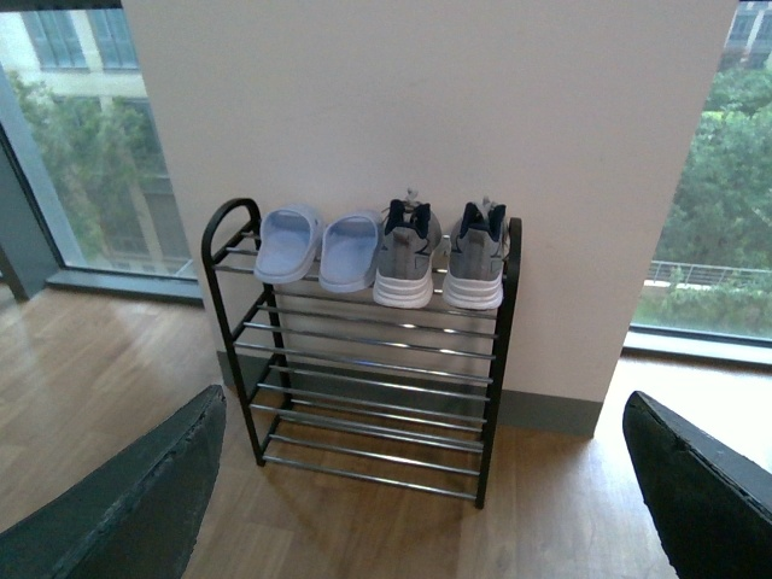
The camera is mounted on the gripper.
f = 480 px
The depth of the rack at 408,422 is 44.4 in.
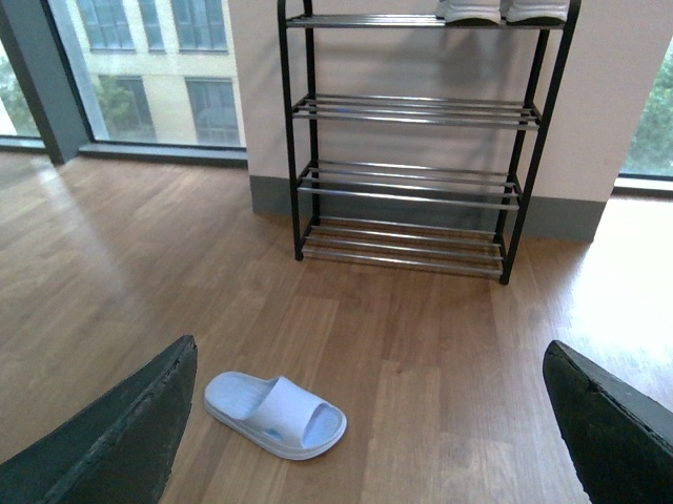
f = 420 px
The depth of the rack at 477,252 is 44.0 in.
